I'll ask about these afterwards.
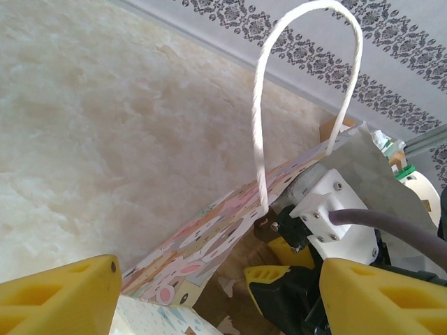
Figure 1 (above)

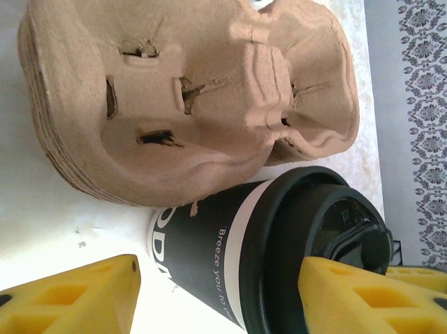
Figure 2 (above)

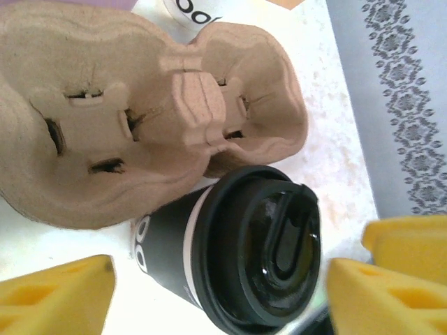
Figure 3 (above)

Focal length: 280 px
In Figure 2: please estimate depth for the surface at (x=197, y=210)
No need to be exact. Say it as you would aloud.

six inches

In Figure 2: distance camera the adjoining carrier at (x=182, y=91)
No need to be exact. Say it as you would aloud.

six inches

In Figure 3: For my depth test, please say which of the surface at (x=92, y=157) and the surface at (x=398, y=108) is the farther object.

the surface at (x=398, y=108)

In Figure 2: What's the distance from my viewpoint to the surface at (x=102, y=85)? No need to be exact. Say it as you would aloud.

four inches

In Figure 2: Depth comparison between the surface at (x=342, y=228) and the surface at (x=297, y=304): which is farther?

the surface at (x=342, y=228)

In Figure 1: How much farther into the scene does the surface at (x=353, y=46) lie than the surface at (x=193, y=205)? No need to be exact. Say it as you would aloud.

six inches

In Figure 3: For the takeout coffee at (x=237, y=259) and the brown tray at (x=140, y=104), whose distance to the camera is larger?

the brown tray

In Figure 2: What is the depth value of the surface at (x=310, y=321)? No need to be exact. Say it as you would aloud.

three inches

